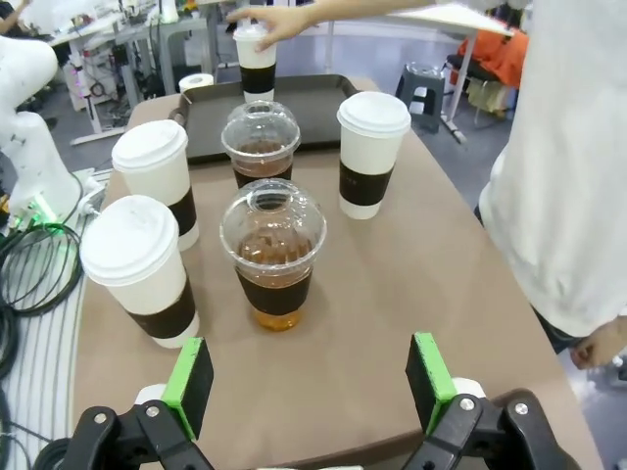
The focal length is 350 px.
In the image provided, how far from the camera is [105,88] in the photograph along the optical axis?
2425 millimetres

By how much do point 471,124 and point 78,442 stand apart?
2.911 metres

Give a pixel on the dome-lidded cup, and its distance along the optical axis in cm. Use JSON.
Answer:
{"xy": [272, 258], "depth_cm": 27.6}

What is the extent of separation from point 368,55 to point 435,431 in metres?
3.876

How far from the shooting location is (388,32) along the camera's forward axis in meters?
3.978

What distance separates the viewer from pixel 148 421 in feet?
0.265

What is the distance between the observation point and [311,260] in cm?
28.7

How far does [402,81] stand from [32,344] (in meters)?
2.442

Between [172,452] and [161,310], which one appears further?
[161,310]

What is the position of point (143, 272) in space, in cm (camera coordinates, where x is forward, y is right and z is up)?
(24.8, -13.0, -2.1)

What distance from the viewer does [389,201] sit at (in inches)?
21.27

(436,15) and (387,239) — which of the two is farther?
(436,15)

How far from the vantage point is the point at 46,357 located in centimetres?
47.4

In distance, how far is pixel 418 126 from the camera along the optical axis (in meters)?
2.367

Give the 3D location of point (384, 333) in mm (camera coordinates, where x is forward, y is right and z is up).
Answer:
(396, 81, -102)

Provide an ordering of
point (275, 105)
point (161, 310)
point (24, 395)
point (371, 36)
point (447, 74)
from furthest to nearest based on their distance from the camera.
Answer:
point (371, 36)
point (447, 74)
point (24, 395)
point (275, 105)
point (161, 310)

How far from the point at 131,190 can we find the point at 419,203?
41.3cm

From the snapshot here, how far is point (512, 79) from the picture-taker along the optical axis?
7.318 ft
